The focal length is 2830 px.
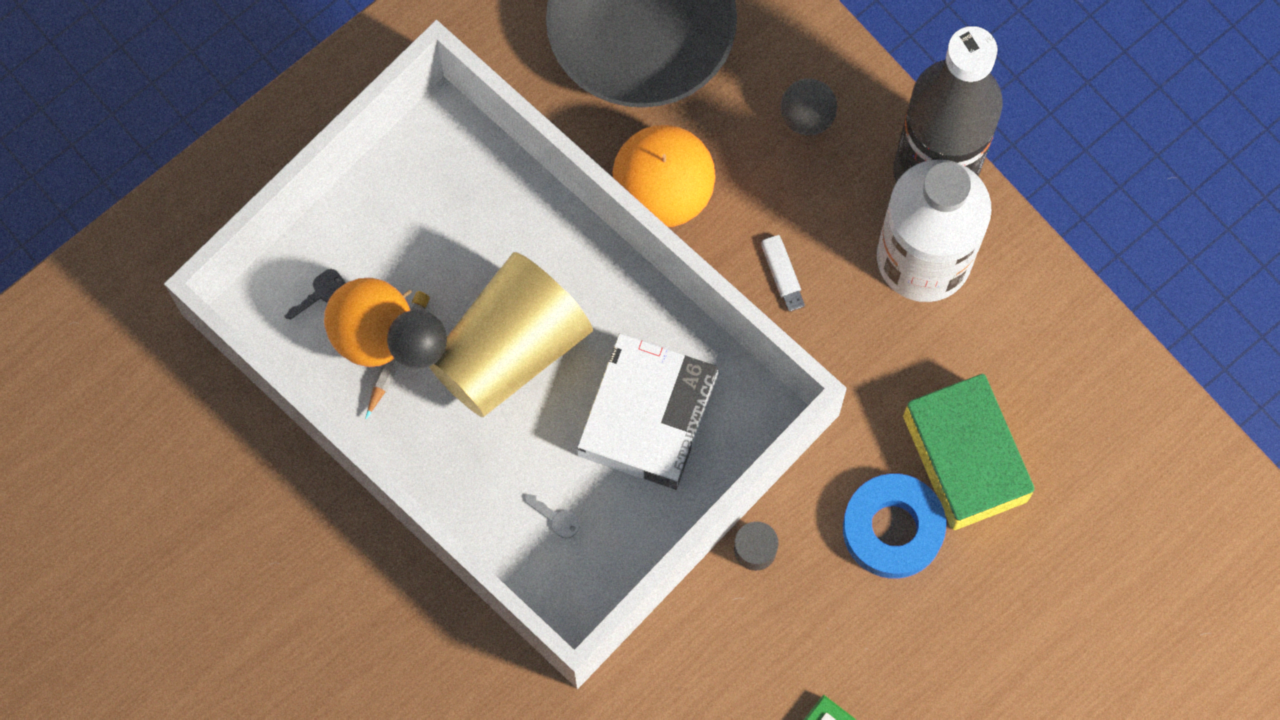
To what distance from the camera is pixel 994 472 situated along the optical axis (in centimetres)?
189.6

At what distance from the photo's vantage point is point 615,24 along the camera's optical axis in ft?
6.610

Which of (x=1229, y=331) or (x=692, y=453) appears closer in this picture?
(x=692, y=453)

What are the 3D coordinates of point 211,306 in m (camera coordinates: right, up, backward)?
(-0.297, 0.037, -1.962)

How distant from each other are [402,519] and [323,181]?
9.70 inches

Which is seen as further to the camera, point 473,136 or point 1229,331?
point 1229,331

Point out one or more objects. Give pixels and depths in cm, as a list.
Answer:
- bottle (953, 106): 182.0 cm
- cup (509, 335): 188.4 cm

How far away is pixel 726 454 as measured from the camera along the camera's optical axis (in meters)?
1.934

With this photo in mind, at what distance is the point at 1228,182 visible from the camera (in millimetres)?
2759

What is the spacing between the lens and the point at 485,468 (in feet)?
6.337

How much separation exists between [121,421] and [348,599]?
0.202 meters

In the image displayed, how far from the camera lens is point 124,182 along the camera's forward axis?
2760mm

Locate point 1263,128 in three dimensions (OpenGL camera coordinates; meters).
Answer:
(0.612, 0.227, -2.774)

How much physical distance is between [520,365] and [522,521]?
0.111 metres

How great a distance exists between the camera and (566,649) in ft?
5.992

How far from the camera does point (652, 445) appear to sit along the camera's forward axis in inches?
74.99

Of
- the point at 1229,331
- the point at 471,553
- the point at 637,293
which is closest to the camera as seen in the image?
the point at 471,553

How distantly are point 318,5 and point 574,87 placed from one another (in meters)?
0.862
